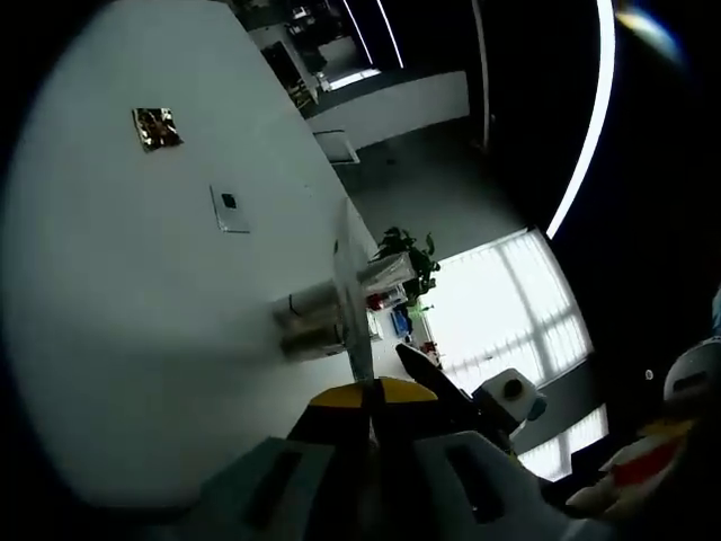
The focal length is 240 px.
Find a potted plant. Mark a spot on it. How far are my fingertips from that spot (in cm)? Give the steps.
Where the fingertips would meet: at (360, 361), depth: about 12.4 cm
Potted plant: at (397, 241), depth: about 112.4 cm
Forward = object depth - fingertip depth = 112.4 - 12.4 = 100.0 cm
Right of the fingertips: about 15.5 cm
Down from the fingertips: about -18.5 cm
Distance = sqrt(forward^2 + right^2 + down^2) = sqrt(100.0^2 + 15.5^2 + (-18.5)^2) = 102.9 cm
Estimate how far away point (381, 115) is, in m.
2.515
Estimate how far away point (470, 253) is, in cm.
260.1
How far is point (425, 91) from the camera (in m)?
2.265
